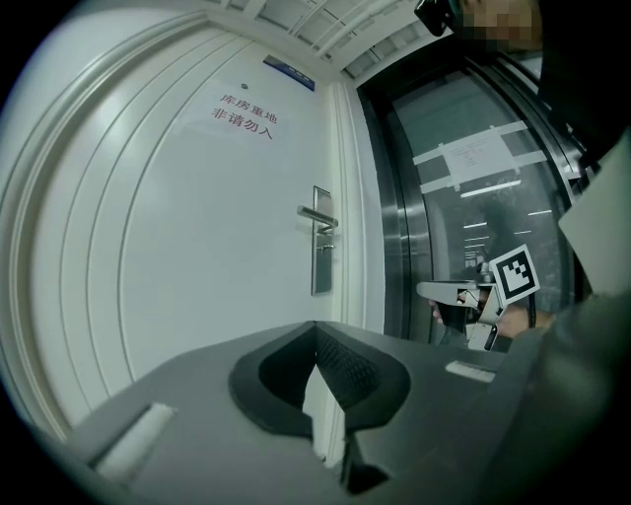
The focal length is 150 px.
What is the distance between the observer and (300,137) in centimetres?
44.0

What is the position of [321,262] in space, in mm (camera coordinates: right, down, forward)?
(16, 40, 424)

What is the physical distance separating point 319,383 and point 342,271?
349 millimetres

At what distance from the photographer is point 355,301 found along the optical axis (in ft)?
1.462

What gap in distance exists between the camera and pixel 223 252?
279mm

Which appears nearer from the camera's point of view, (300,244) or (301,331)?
(301,331)

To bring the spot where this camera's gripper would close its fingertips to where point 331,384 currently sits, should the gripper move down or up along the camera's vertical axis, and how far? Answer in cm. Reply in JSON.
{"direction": "down", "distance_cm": 4.0}

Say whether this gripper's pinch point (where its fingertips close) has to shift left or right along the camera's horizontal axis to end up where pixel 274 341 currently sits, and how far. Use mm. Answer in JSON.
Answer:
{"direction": "left", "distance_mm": 32}

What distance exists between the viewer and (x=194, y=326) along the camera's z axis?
22.3cm

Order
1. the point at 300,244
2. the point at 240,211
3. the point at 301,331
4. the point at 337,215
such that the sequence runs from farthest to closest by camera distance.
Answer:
the point at 337,215
the point at 300,244
the point at 240,211
the point at 301,331

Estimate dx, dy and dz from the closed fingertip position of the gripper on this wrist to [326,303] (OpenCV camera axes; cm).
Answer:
(2.3, 10.8, 31.6)

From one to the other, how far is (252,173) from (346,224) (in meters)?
0.315

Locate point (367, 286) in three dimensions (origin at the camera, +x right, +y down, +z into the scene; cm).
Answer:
(17.1, 12.6, 47.4)

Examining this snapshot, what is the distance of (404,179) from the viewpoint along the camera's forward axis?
69.3cm

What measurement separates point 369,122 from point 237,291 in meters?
1.162

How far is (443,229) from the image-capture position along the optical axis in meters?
0.547

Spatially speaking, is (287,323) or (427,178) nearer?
(287,323)

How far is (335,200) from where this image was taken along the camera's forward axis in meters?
0.494

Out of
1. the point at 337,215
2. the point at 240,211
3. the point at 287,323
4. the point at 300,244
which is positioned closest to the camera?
the point at 240,211

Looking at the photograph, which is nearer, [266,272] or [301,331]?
[301,331]

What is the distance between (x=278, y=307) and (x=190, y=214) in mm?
282

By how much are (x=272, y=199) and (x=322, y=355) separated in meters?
0.355

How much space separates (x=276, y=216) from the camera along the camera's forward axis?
0.363 metres

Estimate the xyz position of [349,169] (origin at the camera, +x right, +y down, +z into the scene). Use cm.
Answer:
(12.8, -30.9, 52.5)

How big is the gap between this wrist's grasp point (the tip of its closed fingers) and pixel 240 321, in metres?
0.263

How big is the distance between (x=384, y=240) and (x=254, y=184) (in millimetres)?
570

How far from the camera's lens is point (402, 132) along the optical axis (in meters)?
0.704
